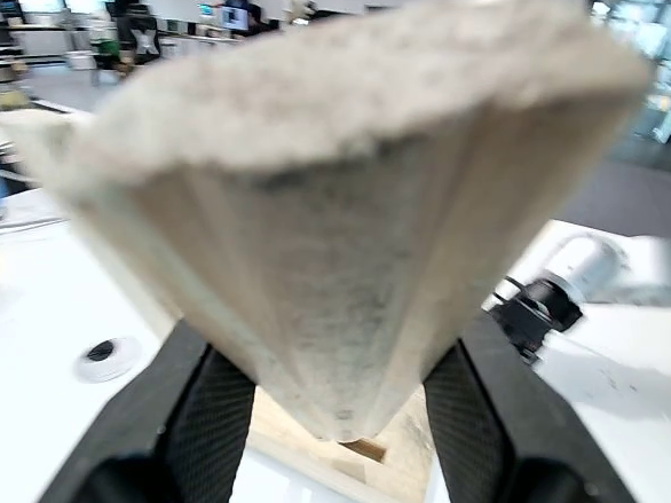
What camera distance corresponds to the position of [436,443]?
0.241 feet

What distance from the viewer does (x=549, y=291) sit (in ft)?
1.063

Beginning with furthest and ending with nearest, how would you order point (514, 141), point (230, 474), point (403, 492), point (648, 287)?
point (648, 287) > point (403, 492) > point (230, 474) > point (514, 141)

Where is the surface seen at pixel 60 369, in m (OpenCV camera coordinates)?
(-0.255, 0.109, 0.312)

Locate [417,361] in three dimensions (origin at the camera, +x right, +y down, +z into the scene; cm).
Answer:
(1.6, 2.2, 6.8)

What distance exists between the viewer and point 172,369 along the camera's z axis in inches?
2.38

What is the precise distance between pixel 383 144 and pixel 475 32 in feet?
0.052

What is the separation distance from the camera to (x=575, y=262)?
33.0cm

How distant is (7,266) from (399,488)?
536 millimetres

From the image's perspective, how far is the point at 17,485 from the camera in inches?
8.90

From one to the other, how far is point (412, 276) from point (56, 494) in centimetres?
5.6

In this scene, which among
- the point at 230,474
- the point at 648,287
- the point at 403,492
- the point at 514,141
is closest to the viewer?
the point at 514,141

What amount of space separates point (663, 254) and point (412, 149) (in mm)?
413

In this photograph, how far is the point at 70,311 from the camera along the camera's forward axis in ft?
1.251

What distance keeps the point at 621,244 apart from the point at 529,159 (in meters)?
0.401

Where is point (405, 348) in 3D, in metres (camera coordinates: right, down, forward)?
(0.013, 0.018, 0.063)

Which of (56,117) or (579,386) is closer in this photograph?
(56,117)

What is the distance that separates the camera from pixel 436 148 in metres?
0.037

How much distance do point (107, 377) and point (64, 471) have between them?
32.4cm

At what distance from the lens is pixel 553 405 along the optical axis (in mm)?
54

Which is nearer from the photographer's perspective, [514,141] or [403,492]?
[514,141]

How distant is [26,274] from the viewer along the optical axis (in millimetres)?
433
